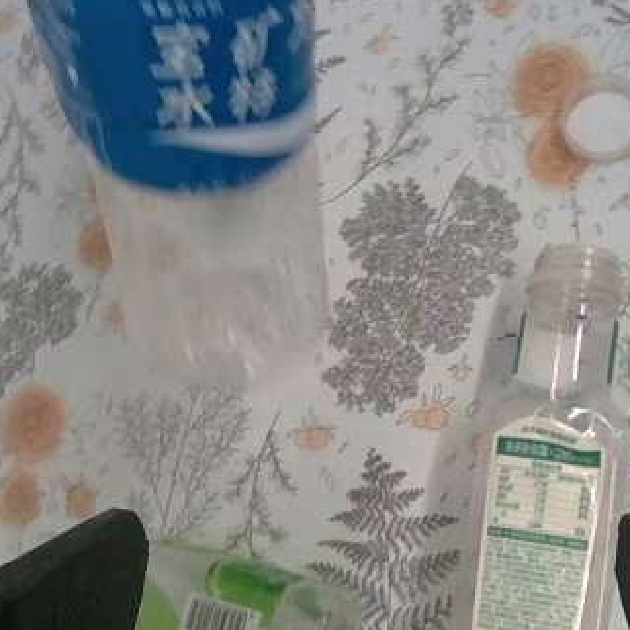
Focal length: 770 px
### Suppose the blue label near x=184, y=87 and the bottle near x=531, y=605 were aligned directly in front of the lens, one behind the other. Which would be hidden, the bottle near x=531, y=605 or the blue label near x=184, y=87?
the bottle

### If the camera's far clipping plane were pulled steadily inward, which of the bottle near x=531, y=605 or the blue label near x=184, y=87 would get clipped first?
the bottle

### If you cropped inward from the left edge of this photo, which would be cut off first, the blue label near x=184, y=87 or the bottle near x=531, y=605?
the blue label

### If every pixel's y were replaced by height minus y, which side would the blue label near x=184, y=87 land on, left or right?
left

